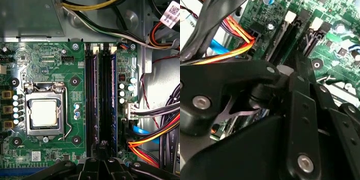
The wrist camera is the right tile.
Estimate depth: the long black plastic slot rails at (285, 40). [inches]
7 in.
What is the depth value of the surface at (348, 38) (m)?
0.17 m.
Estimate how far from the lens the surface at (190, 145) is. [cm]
7 cm.
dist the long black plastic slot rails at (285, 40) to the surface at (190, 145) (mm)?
122 mm.
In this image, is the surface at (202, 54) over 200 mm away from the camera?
No.
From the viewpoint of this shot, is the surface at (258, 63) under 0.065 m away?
No.
